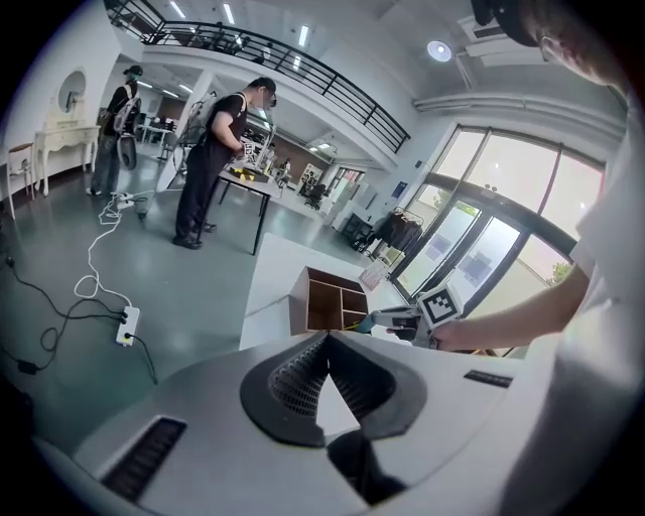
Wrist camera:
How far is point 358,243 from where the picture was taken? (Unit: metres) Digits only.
3.906
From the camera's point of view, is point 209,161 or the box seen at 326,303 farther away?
point 209,161
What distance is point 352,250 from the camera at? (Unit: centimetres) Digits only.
387.5
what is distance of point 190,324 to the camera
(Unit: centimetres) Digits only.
78.2
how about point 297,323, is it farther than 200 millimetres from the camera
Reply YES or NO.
YES
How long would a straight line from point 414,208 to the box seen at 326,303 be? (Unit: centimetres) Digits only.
403.0
